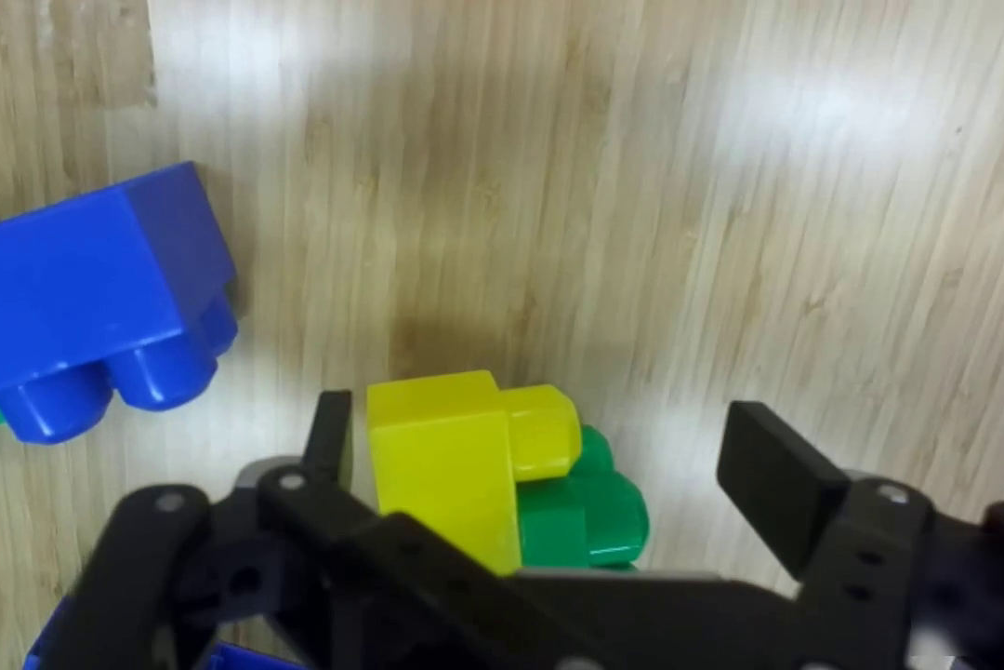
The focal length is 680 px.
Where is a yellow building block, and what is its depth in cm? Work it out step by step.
Position in the image: (467, 435)
Edges: (367, 397), (525, 480)
Size in pixels = √((525 − 367)² + (480 − 397)²) = 178 px
Real size ≈ 4.6 cm
Distance = focal length × real size / size in pixels = 680 × 4.6 / 178 = 17.6 cm
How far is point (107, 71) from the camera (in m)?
0.200
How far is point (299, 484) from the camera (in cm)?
11.4
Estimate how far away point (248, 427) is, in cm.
23.8
